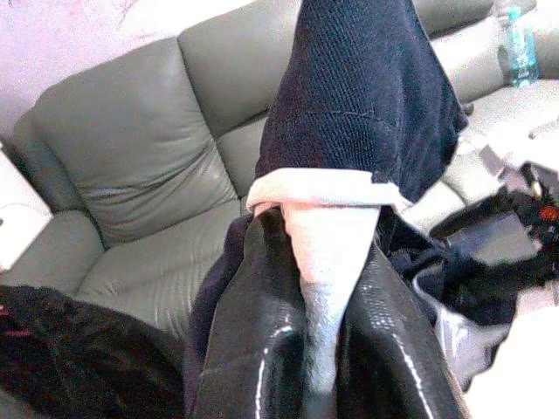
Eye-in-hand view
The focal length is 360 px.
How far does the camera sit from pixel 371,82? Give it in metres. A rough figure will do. about 0.08 meters
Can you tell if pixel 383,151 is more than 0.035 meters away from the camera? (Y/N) Y
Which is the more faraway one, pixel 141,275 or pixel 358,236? pixel 141,275
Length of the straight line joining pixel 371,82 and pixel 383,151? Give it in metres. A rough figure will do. about 0.02 meters
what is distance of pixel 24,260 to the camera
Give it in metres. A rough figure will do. about 0.95 meters
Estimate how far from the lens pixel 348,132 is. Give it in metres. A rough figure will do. about 0.07 meters
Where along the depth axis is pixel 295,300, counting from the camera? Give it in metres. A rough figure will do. about 0.06 meters
